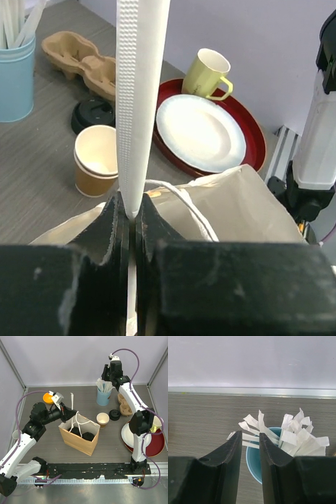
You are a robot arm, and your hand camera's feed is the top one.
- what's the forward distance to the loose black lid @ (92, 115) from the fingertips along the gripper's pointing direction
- About 33.2 cm.
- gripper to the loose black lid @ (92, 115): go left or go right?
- Left.
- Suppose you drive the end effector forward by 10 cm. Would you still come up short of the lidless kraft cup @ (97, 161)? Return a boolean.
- True
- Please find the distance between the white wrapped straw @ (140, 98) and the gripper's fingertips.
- About 7.5 cm.
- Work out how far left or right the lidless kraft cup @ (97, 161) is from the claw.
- 5.3 cm to the left.
